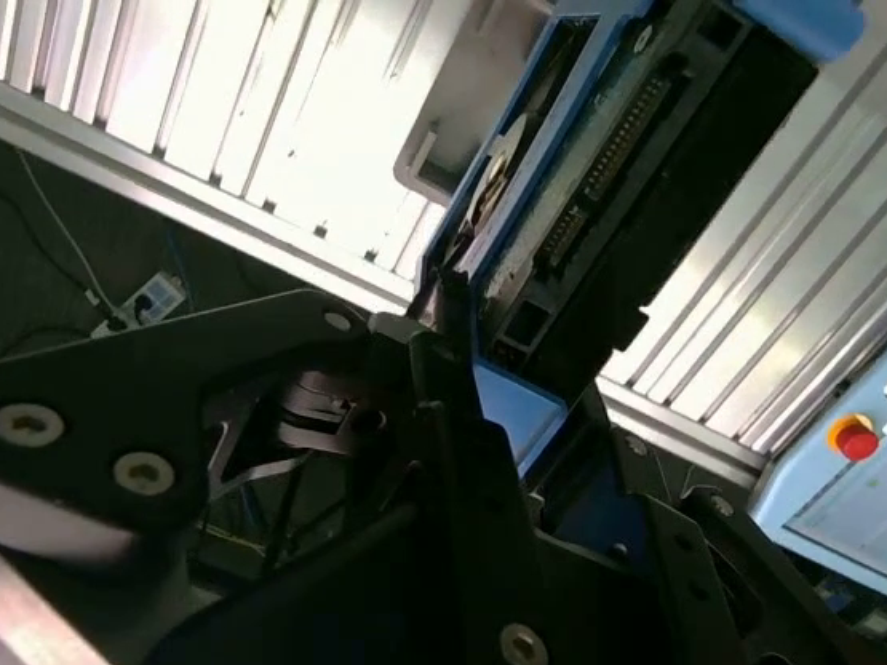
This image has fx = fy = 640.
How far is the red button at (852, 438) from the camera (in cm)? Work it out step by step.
True size ≈ 3.1 cm
Edges: (842, 428), (870, 456)
Size in pixels = √((870 − 842)² + (456 − 428)²) = 40 px
Depth = focal length × true size / size in pixels = 640 × 3.1 / 40 = 49.6 cm
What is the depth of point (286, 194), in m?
0.450
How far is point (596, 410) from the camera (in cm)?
13.6
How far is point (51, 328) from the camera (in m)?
1.384
